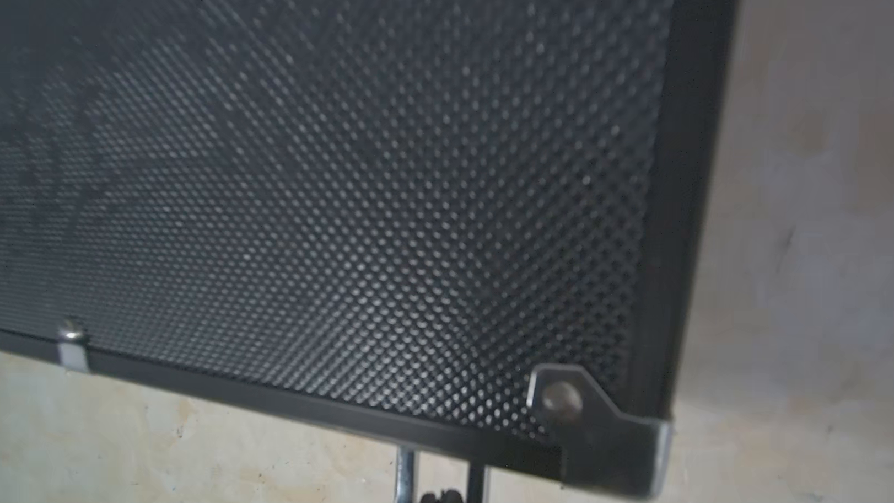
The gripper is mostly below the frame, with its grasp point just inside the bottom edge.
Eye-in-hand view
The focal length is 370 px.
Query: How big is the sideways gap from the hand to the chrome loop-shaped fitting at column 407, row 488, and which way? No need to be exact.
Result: Roughly 1 centimetre left for the chrome loop-shaped fitting at column 407, row 488.
